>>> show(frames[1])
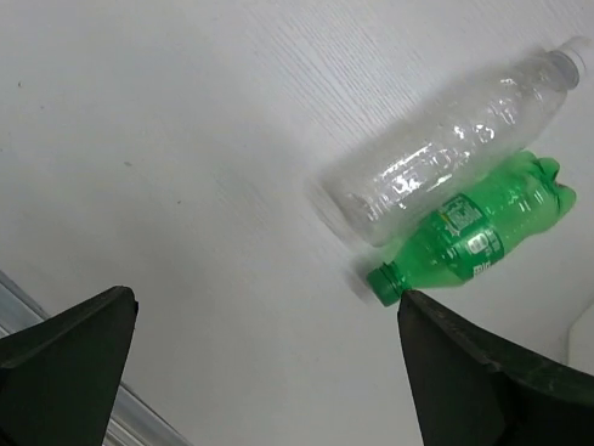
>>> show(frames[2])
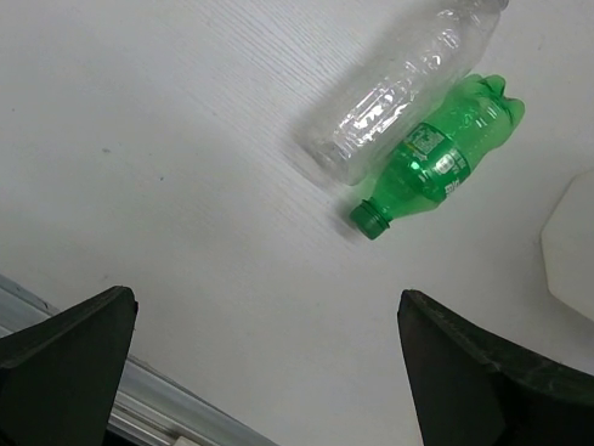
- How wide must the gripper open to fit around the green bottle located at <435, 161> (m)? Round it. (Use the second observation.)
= 0.06
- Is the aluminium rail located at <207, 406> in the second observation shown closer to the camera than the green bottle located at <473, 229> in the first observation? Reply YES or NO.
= NO
